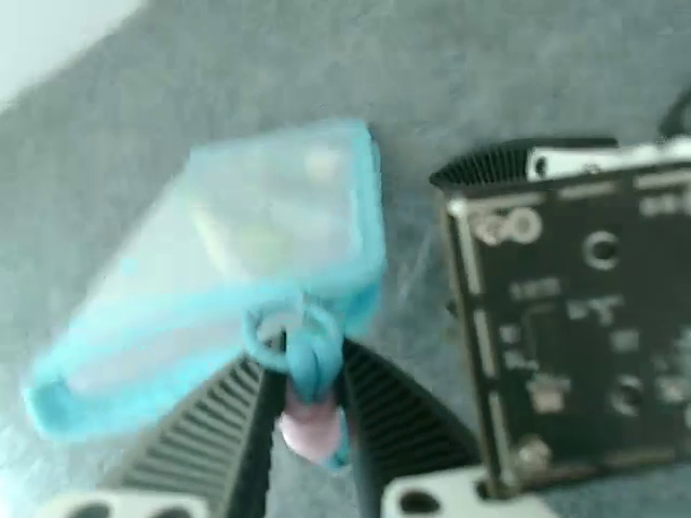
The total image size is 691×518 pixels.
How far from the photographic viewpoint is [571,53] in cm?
27.5

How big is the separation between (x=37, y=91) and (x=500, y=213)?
42.8cm

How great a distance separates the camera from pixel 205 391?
10.1 cm

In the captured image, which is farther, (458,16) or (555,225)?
(458,16)

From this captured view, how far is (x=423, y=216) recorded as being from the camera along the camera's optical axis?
10.93 inches

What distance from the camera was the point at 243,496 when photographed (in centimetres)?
8.1

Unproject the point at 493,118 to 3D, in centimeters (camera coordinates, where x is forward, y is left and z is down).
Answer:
(27.9, -8.5, -8.3)

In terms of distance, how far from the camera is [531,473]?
7.3 centimetres

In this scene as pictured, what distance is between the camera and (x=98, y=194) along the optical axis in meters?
0.344

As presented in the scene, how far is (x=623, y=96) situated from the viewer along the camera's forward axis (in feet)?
0.860

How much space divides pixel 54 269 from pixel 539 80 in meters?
0.335

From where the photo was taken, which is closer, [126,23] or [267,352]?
[267,352]

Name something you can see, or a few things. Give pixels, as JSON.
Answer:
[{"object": "blue zipper pull cord", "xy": [306, 363]}]

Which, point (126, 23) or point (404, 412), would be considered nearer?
point (404, 412)

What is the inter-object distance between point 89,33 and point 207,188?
0.176 meters

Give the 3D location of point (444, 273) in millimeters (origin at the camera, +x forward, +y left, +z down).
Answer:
(268, -55, 5)

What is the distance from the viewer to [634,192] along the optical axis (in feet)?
0.230

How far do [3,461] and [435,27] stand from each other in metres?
0.391
